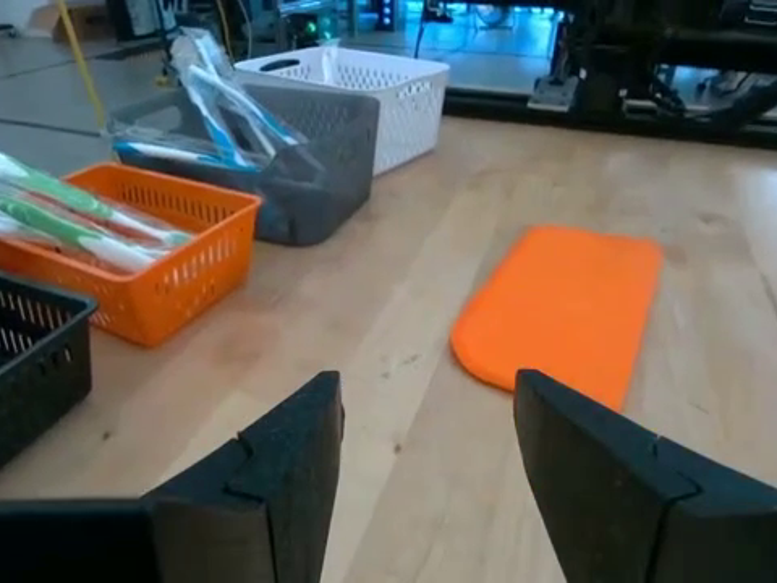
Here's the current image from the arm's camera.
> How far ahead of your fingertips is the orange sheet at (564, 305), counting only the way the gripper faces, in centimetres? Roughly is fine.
21 centimetres
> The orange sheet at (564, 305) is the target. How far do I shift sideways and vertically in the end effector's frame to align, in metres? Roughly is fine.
0.11 metres to the right / 0.06 metres down
